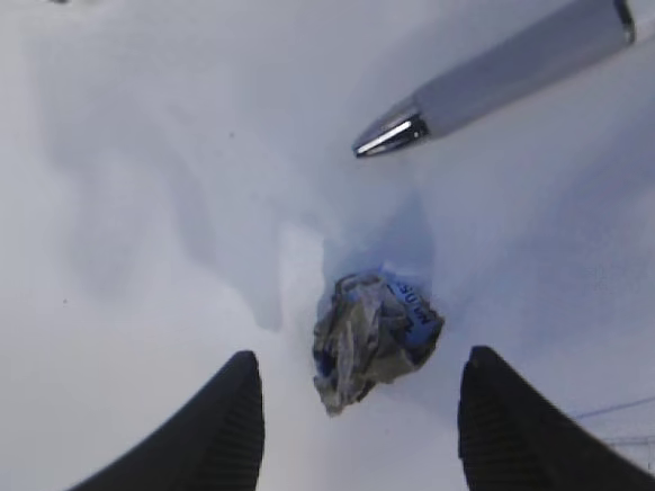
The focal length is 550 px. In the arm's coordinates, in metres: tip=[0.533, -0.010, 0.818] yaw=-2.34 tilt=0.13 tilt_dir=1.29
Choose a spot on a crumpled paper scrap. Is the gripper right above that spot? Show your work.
Crumpled paper scrap: pixel (371, 339)
Where the gripper would land: (359, 349)
Gap right in the image ≈ 0.003 m
Gap up in the image ≈ 0.001 m
Image right, in the arm's axes = (cos(yaw), sin(yaw)) = (cos(-2.34), sin(-2.34)) = (-0.696, -0.718)
Image up, in the arm's axes = (-sin(yaw), cos(yaw)) = (0.718, -0.696)
Move = gap right * image right + gap up * image up = 0.003 * (-0.696, -0.718) + 0.001 * (0.718, -0.696) = (-0.001, -0.003) m
Target = tip + move = (0.533, -0.010) + (-0.001, -0.003) = (0.532, -0.013) m
Distance to move = sqrt((-0.001)^2 + (-0.003)^2) = 0.003 m
Lined up (within 0.02 m)? 0.003 < 0.02, so yes
